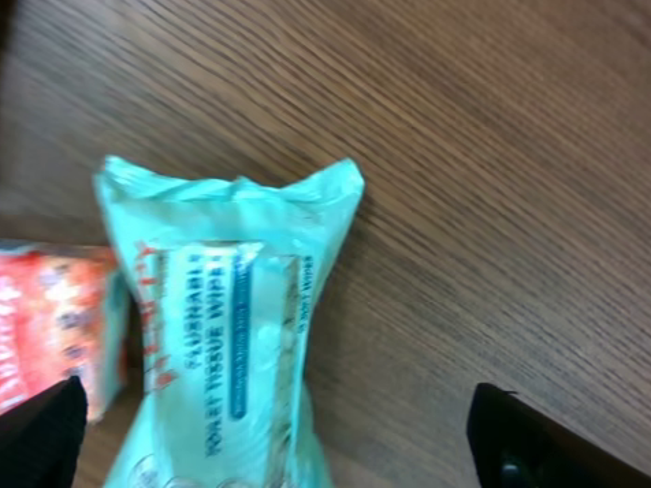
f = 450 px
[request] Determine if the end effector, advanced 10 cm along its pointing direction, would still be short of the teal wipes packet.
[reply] no
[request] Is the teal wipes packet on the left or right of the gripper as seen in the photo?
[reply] left
